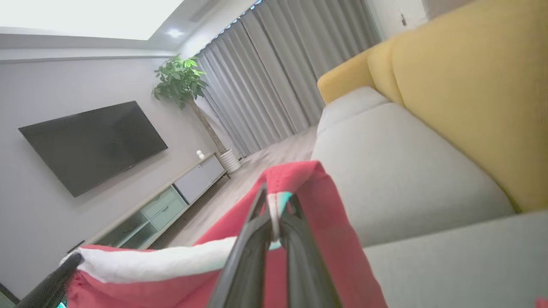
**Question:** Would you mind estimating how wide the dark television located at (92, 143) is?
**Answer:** 73.1 cm

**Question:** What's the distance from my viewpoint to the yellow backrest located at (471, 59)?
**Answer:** 44.5 cm

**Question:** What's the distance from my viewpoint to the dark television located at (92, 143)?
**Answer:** 209.1 cm

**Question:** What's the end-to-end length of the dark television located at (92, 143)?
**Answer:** 120.6 cm

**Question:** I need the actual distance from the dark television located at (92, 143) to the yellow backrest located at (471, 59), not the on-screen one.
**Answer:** 282.0 cm

